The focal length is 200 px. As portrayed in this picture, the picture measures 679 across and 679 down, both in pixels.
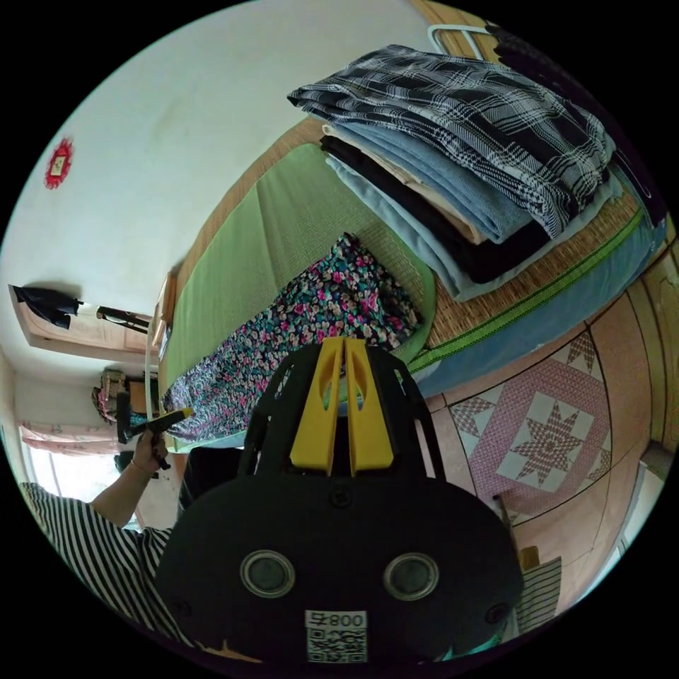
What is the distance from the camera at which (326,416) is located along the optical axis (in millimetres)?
72

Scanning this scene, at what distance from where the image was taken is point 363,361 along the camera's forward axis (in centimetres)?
9.9

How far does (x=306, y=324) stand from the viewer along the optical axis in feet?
0.77

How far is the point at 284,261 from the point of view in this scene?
0.944 feet

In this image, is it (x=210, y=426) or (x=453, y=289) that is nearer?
(x=453, y=289)

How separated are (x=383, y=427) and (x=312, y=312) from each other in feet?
0.61

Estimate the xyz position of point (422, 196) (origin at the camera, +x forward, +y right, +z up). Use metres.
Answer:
(0.138, 0.072, 0.134)

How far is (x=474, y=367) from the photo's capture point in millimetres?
162

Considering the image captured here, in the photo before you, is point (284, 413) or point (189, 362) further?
point (189, 362)

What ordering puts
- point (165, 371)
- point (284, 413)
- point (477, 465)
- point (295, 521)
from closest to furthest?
point (295, 521) → point (284, 413) → point (477, 465) → point (165, 371)

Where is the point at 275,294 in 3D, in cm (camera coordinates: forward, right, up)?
(28.4, -9.9, 7.9)

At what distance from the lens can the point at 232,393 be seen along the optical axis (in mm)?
313

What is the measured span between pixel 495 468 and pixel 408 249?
2.341ft

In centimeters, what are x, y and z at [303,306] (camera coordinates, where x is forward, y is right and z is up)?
(24.2, -4.6, 5.0)

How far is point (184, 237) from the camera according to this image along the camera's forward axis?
62.6 cm

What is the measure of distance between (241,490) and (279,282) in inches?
11.18

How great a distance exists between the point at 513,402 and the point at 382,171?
679mm

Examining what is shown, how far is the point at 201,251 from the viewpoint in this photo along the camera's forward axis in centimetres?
56.6

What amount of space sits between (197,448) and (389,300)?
1.972ft

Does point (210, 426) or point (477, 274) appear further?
point (210, 426)

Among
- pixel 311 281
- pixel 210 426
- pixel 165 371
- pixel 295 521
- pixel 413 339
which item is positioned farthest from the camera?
pixel 165 371

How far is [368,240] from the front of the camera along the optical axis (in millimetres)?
218

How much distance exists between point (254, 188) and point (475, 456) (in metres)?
1.04
